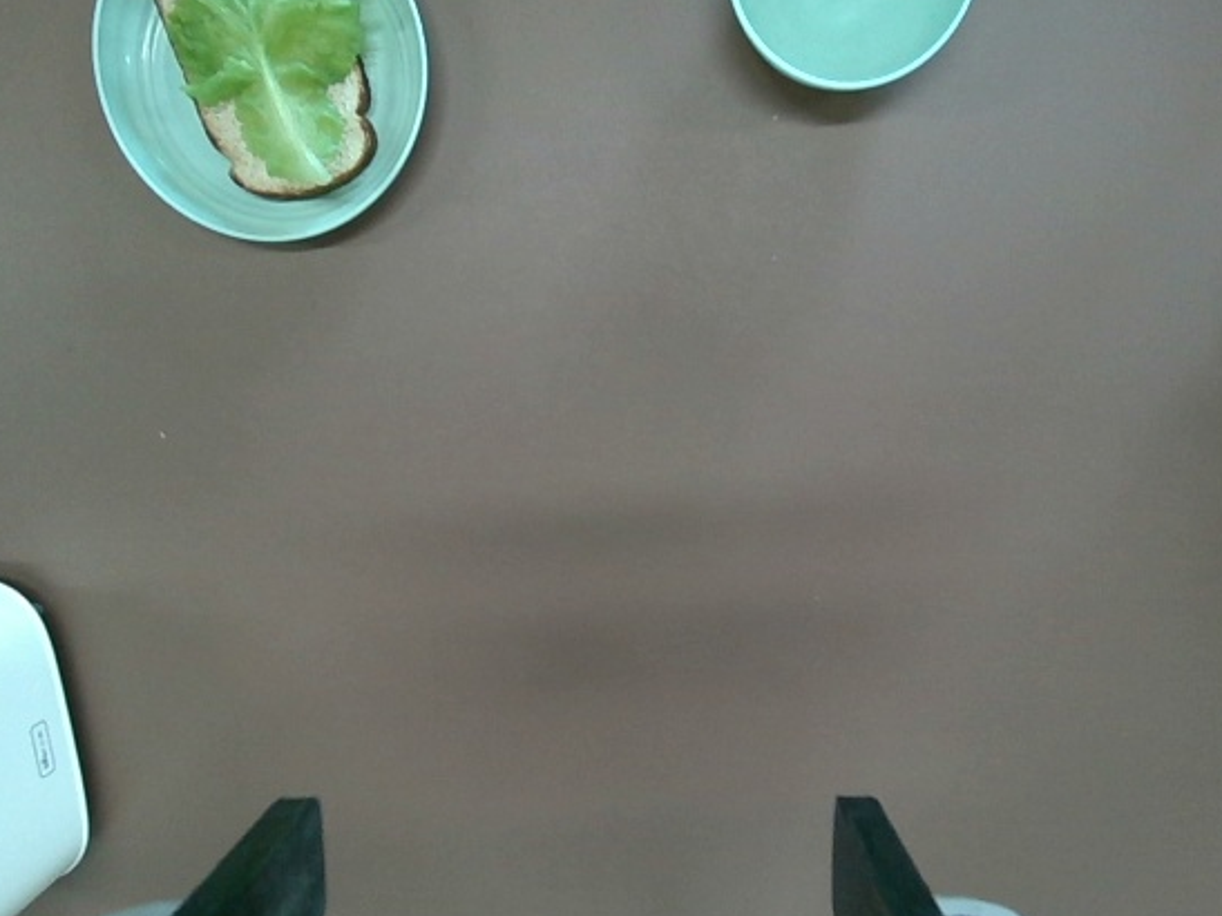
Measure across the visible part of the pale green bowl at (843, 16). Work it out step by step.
Actual span ≈ 12.1 cm
Edge pixels: (738, 17), (963, 17)
Span in pixels = 963 - 738 = 225 px
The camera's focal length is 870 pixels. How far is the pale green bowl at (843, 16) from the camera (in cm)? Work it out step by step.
Depth = focal length · actual span / span in pixels = 870 · 12.1 / 225 = 46.8 cm
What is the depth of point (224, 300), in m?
0.56
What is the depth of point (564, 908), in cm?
63.1
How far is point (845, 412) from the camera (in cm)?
55.1
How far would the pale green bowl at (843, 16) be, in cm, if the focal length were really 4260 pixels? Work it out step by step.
Depth = focal length · actual span / span in pixels = 4260 · 12.1 / 225 = 229.1 cm
